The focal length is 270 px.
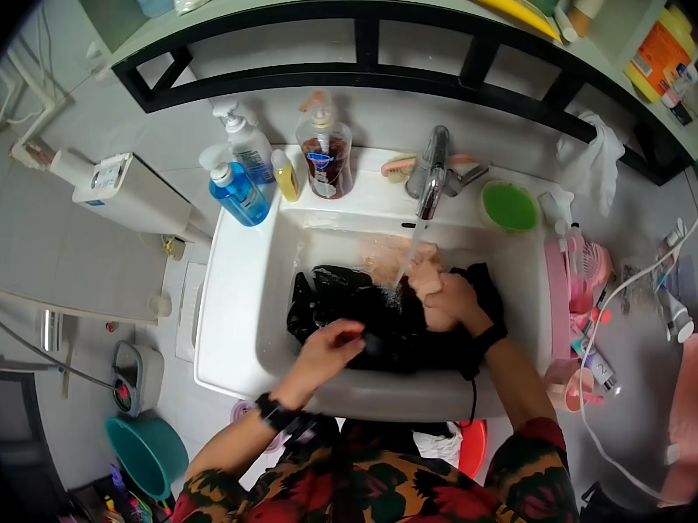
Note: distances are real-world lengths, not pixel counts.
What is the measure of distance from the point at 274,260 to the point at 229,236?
0.341ft

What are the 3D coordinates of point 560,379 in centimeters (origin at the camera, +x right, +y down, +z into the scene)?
(38.4, 21.9, 33.9)

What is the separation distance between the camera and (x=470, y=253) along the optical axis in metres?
0.578

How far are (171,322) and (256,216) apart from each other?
4.181 feet

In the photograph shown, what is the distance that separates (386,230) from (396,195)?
0.076m

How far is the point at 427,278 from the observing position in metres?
0.481

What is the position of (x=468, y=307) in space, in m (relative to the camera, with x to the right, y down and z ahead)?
(0.191, 0.074, 0.395)

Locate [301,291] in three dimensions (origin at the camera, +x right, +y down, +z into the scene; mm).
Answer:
(-97, 60, 541)

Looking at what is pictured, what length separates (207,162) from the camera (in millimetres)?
321

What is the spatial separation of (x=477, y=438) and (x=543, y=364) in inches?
18.49

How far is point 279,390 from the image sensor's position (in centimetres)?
29.2

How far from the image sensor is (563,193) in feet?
1.563

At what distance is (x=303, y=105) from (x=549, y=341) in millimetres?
588

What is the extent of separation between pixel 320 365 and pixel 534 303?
438mm

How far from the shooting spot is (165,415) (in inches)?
43.19

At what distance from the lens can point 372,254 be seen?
0.573 m

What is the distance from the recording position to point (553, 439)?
0.196 metres

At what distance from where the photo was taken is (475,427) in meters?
0.702
